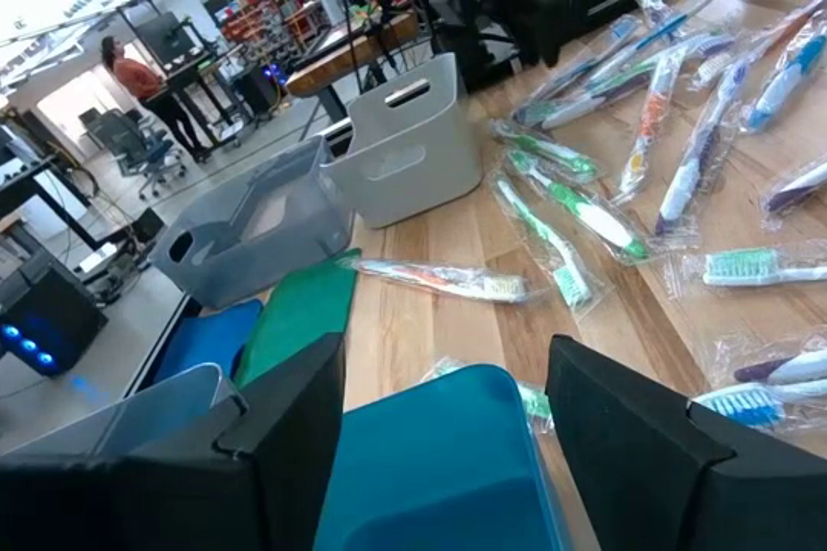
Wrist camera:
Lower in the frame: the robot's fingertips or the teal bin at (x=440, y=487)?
The teal bin at (x=440, y=487).
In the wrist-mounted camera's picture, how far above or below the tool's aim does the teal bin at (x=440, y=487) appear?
Down 0.117 m.
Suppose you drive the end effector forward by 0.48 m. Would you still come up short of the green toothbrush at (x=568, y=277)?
No.
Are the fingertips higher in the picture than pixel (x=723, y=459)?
Yes.
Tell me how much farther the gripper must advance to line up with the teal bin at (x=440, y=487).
0.090 m.
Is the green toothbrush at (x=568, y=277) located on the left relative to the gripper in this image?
No.
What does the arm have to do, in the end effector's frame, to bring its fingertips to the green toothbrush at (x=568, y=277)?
Right 0.090 m, down 0.049 m and forward 0.196 m.
